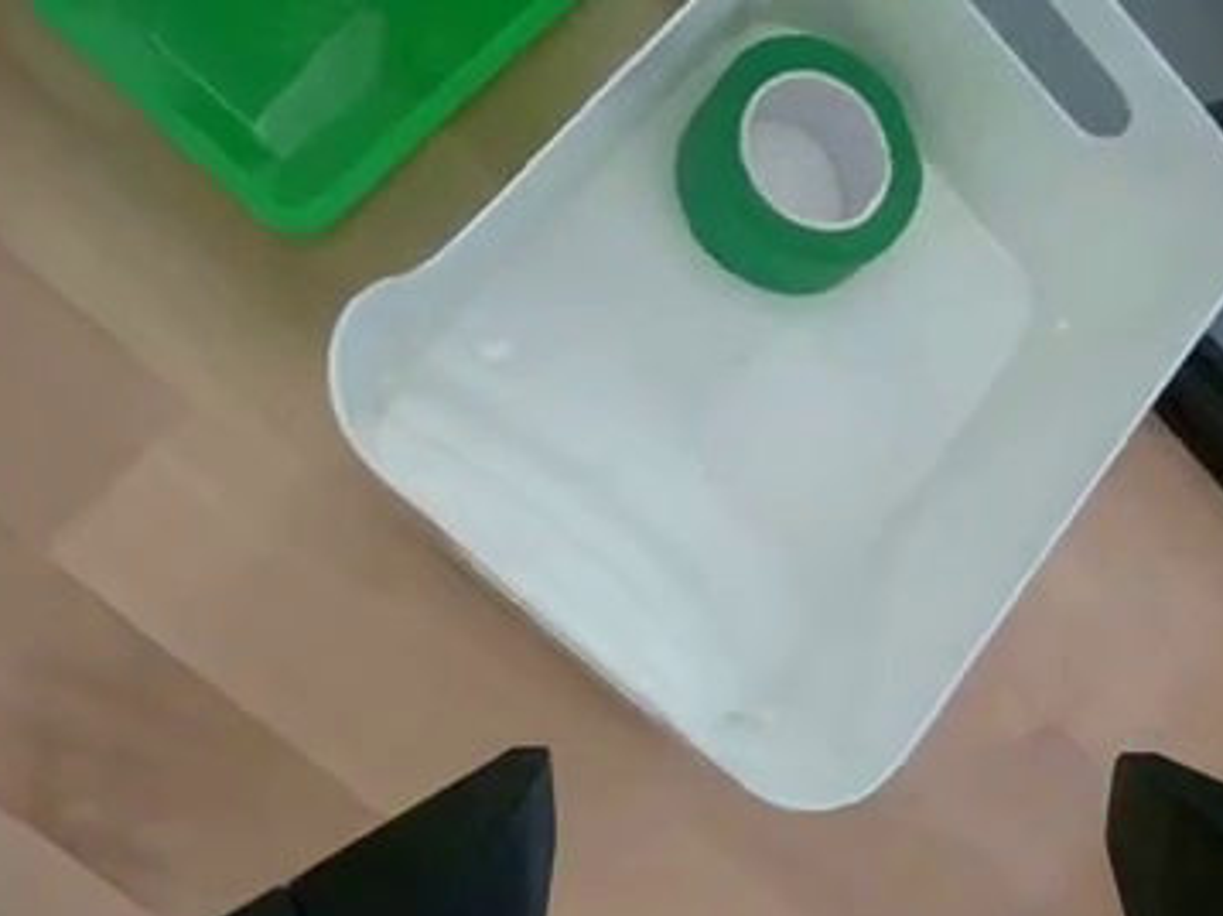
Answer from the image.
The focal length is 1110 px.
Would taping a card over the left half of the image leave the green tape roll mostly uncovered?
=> yes
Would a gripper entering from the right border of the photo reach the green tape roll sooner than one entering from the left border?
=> yes
